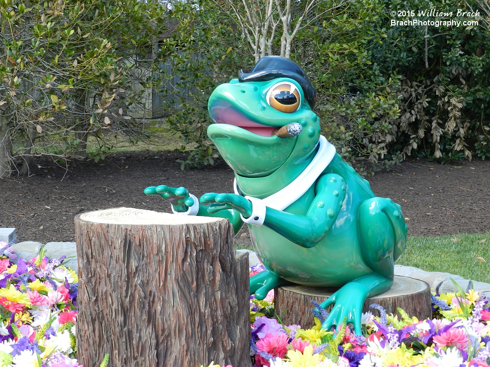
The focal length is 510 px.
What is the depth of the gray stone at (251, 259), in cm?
375.2
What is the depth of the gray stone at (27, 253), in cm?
377.3
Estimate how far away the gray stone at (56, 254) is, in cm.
375.0
